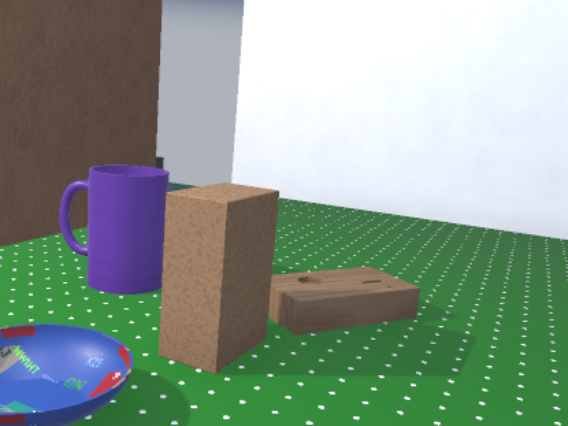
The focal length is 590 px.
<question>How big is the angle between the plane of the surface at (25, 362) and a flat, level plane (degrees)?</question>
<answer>~34 deg</answer>
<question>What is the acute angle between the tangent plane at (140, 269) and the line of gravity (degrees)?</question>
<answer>~0 deg</answer>
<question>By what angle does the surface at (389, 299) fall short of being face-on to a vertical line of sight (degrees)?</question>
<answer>~89 deg</answer>
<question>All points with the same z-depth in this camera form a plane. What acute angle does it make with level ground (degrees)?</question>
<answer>~80 deg</answer>
